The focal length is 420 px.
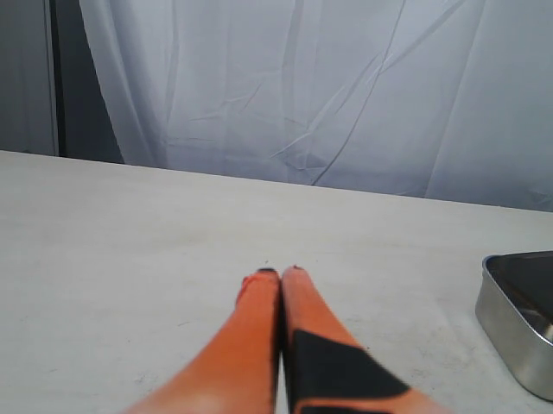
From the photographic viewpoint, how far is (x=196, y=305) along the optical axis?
1.367 ft

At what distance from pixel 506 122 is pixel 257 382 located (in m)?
0.828

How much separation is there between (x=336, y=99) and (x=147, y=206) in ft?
1.220

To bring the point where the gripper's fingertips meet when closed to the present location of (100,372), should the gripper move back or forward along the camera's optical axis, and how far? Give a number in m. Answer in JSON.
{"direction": "forward", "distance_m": 0.215}

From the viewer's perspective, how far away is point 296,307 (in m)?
0.092

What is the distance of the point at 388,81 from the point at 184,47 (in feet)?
1.141

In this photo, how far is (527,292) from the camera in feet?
1.577

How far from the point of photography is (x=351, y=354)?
0.075 m

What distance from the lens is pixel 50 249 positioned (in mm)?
462

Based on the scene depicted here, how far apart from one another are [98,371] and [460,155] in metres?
0.693

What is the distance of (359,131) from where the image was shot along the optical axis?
2.523 ft

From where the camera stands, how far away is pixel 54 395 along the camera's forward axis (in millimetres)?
311

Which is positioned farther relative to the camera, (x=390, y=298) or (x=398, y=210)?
(x=398, y=210)

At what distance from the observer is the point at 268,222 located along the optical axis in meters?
0.586

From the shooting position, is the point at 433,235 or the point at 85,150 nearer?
the point at 433,235

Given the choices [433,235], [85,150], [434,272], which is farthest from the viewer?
[85,150]

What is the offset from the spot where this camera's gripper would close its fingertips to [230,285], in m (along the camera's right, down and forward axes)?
(-0.050, 0.073, 0.332)

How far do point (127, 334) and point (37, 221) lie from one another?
22.2 centimetres

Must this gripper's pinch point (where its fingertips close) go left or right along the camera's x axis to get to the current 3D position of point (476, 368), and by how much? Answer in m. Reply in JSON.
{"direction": "right", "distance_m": 0.184}

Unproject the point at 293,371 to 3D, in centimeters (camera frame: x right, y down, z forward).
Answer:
(0.3, 3.5, 8.0)

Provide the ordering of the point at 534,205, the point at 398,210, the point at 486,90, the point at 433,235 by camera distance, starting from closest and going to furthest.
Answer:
the point at 433,235 < the point at 398,210 < the point at 486,90 < the point at 534,205

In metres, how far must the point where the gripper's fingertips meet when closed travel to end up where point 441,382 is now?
0.326

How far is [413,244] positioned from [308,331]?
1.783 feet

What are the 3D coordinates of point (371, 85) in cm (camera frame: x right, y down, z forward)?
(16.6, -17.5, 73.6)

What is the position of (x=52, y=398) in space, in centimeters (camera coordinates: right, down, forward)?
(-16.0, 15.2, 30.8)

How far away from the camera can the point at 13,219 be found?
505 mm

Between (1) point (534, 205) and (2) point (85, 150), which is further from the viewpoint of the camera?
(2) point (85, 150)
